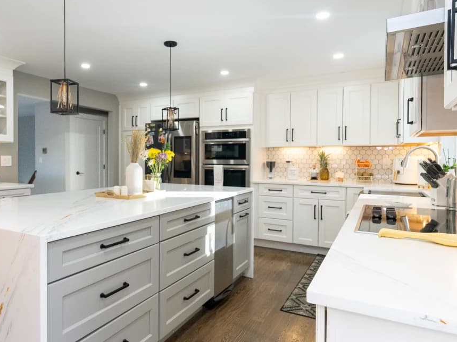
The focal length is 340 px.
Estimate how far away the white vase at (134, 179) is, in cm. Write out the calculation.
Endpoints: (134, 162), (134, 195)
Actual size ≈ 24.7 cm
Size in pixels = 195 − 162 = 33 px
Distance from the camera = focal length × actual size / size in pixels = 340 × 24.7 / 33 = 254.5 cm
